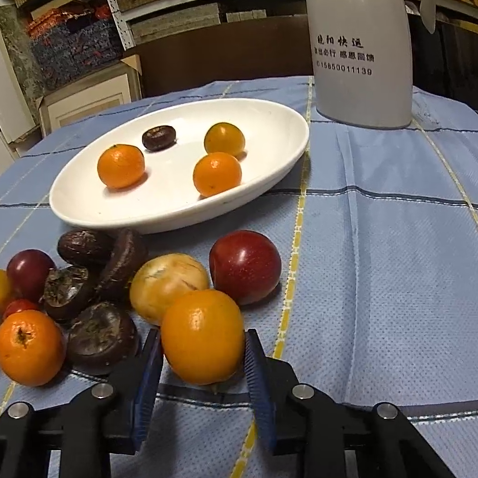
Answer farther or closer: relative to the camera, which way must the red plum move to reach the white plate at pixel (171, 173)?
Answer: Farther
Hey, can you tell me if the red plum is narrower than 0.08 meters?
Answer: Yep
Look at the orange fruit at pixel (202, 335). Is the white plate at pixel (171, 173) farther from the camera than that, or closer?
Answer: Farther
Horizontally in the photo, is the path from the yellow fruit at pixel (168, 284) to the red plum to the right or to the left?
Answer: Right
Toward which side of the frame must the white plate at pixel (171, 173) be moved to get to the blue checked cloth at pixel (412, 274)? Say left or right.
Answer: Right
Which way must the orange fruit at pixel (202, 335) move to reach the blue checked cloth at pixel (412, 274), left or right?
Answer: Right
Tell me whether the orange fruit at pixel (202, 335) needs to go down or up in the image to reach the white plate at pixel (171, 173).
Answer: Up
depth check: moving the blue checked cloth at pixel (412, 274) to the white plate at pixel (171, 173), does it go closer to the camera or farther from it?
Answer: Farther
